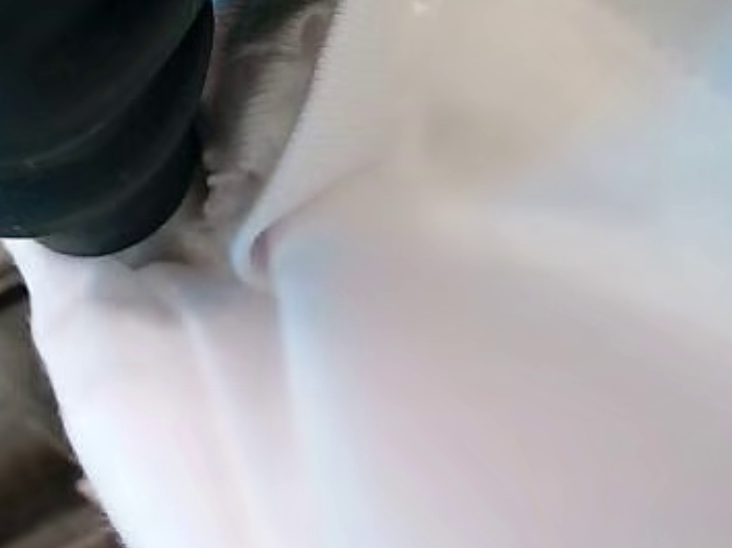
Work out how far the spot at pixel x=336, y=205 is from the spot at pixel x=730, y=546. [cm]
6.1cm

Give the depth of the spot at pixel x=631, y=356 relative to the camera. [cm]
9.1cm

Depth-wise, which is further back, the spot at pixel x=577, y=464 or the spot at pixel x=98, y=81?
The spot at pixel x=577, y=464

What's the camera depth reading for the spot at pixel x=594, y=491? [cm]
8.7cm

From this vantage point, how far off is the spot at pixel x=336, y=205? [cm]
8.9cm

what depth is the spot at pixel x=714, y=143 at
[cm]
9.1cm

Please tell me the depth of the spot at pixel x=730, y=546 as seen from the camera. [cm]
8.6cm

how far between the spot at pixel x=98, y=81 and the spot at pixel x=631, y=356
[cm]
7.2cm

